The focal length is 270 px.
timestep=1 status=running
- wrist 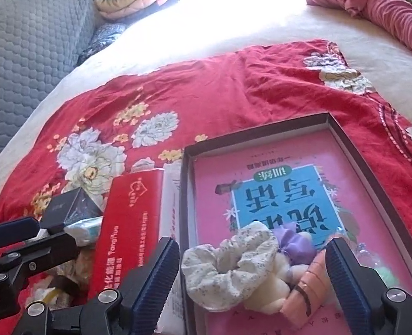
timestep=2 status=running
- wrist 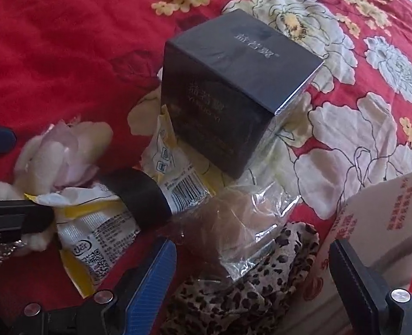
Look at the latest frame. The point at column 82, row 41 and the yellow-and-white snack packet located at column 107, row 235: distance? About 16.6 centimeters, straight-line.
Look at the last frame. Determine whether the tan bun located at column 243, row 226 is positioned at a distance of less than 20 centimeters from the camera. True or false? True.
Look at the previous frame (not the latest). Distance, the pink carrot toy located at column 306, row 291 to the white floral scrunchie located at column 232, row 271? Somewhere around 6.4 centimeters.
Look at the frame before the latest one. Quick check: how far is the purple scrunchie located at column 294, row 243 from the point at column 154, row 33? It comes to 124.4 centimeters.
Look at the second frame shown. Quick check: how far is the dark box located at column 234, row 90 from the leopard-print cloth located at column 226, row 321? It comes to 11.4 centimeters.
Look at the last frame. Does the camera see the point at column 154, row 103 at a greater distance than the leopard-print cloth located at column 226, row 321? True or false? True.
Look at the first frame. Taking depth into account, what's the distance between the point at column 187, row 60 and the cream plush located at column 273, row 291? 71.1 centimeters
